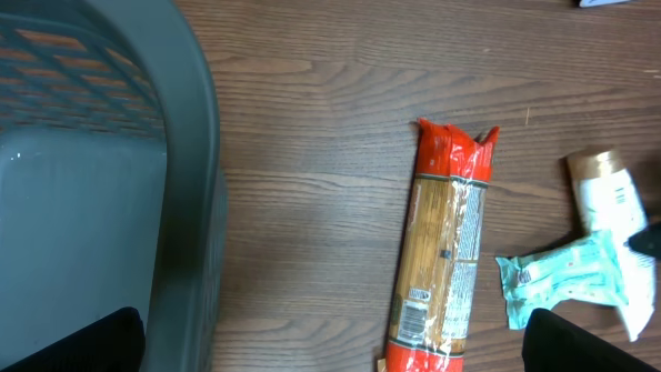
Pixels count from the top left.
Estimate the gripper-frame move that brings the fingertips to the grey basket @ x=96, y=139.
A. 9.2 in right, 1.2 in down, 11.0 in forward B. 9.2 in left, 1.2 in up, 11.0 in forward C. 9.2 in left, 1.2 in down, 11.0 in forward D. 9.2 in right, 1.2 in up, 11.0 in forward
C
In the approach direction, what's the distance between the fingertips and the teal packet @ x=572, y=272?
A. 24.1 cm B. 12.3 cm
A
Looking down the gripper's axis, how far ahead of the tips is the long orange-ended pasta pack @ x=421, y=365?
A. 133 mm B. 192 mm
B
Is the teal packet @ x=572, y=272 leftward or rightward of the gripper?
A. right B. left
A
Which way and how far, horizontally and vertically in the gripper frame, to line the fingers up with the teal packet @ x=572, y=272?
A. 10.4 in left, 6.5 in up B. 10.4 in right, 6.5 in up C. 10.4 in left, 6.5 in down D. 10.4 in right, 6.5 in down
D
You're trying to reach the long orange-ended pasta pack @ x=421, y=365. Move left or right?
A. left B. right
B
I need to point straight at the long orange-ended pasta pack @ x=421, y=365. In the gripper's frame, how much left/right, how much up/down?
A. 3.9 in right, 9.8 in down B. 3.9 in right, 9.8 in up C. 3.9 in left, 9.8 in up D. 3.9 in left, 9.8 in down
A
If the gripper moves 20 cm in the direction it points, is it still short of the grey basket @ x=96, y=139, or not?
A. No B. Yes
B
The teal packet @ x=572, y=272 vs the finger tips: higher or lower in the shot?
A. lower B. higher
B
